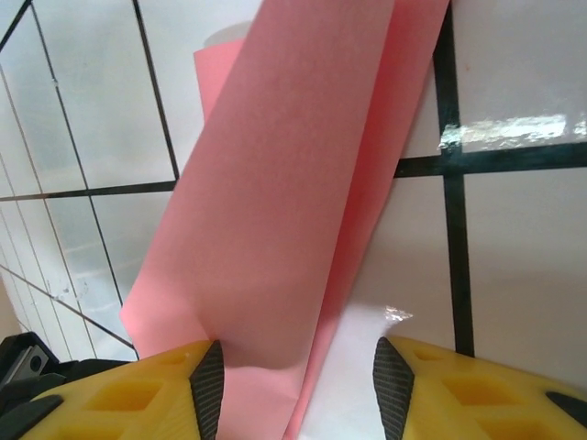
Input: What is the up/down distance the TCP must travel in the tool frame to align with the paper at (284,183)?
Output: 0.045 m up
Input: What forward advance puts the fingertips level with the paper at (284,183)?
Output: 0.005 m
